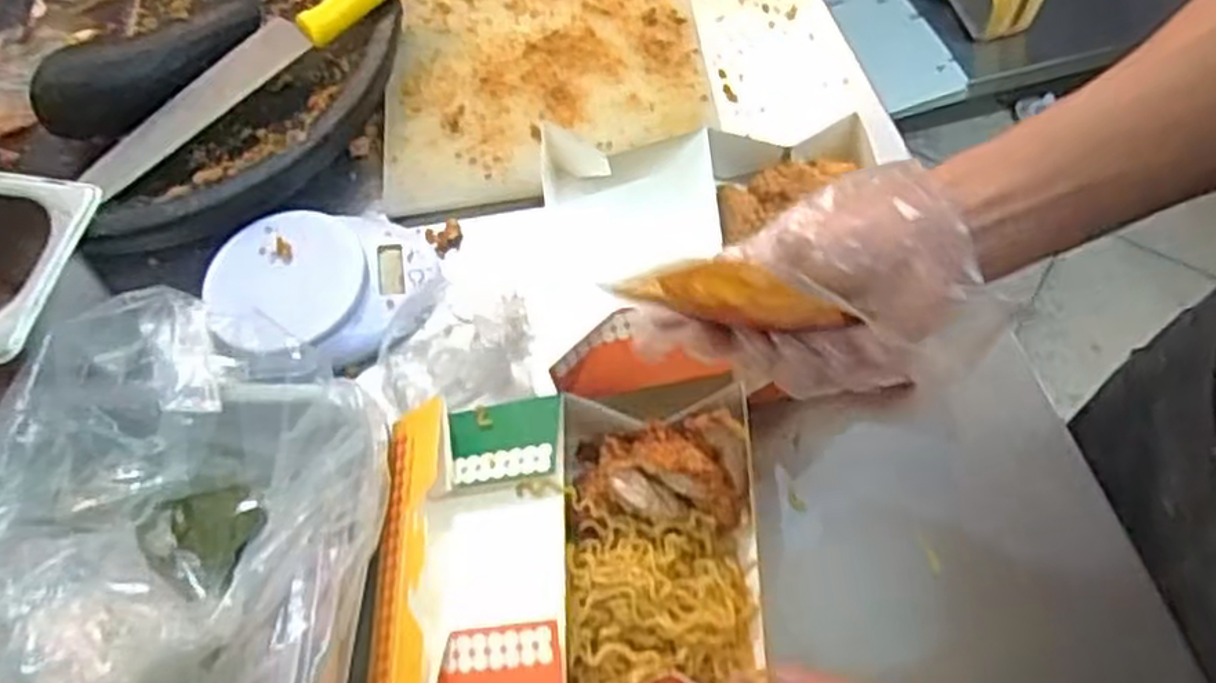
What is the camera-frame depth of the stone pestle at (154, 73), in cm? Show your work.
Edge pixels: (29, 85), (259, 26)
Real span across the line of sight ≈ 17.7 cm
Span in the image = √((259 − 29)² + (85 − 26)²) = 237 px
Focal length ≈ 950 px
Depth = focal length × real span ÷ span in the image = 950 × 17.7 ÷ 237 = 70.9 cm
